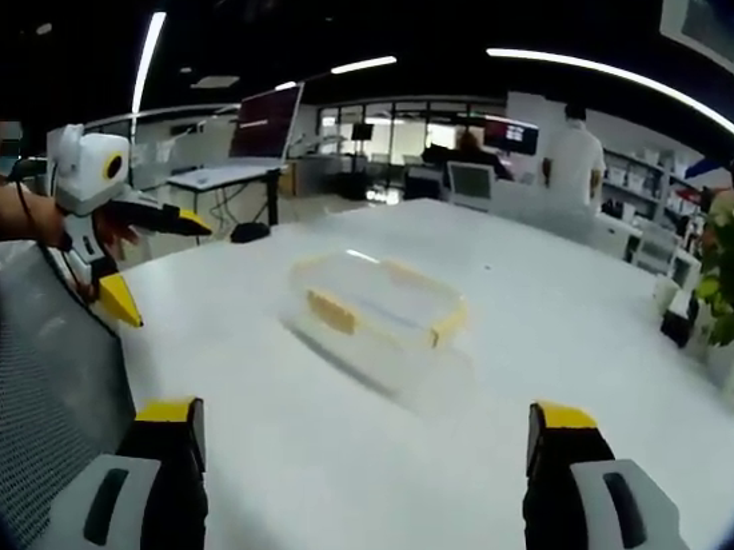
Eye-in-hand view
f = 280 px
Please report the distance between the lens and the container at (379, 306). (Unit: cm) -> Roughly 36 cm from the viewpoint.
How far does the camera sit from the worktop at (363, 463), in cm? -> Around 17 cm.
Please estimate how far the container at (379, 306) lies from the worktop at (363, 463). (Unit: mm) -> They're about 214 mm apart.
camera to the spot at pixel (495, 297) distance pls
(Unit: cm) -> Close to 42 cm.
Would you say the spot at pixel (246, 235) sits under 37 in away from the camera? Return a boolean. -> True
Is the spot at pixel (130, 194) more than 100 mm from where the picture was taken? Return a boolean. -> True
